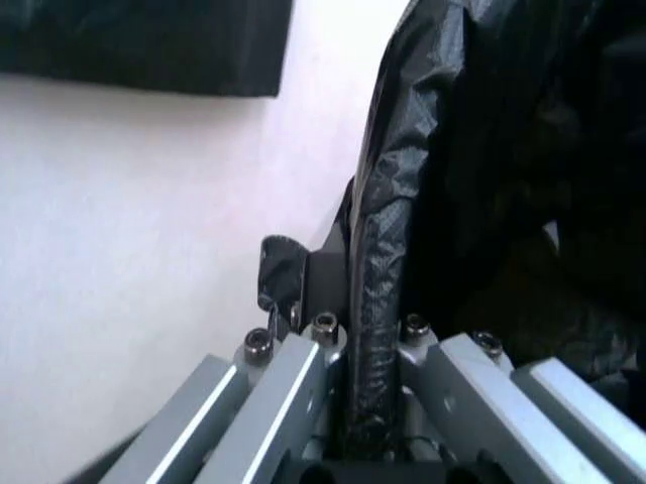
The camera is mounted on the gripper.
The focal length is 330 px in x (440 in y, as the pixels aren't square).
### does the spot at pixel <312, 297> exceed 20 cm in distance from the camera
No.

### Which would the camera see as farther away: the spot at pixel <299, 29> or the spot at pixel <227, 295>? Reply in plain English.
It would be the spot at pixel <227, 295>.

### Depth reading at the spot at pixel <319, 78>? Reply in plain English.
Its depth is about 45.6 cm.

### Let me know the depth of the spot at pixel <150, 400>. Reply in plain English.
The camera is 44.2 cm from the spot at pixel <150, 400>.

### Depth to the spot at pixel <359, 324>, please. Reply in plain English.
About 9.0 cm from the camera.

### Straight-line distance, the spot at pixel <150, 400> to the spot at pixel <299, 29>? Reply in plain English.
About 41.3 cm, straight-line.

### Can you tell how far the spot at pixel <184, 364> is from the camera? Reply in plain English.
The camera is 46.7 cm from the spot at pixel <184, 364>.

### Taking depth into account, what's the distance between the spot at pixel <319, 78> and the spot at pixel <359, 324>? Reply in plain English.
Straight line: 41.3 cm.

